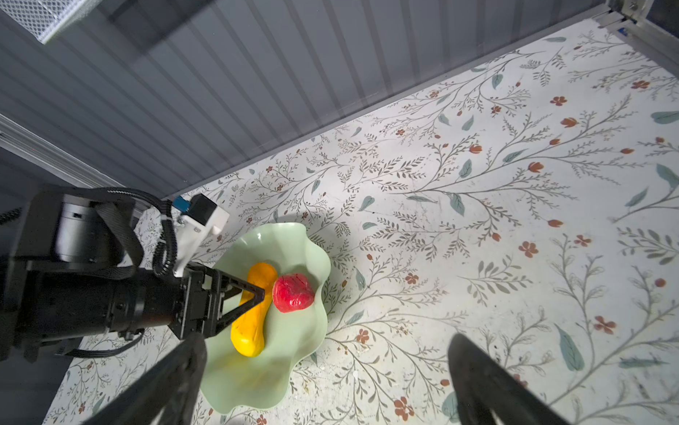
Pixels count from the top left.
Estimate depth: pixel x=334, y=240.
about 39.1 centimeters
Determine the distance from pixel x=60, y=334 to pixel x=470, y=127.
about 52.3 centimeters
Judging from the image, how far is pixel x=334, y=240 from pixel x=133, y=138?
about 58.7 centimeters
Does pixel x=179, y=311 appear deeper in the image than pixel x=133, y=138?
no
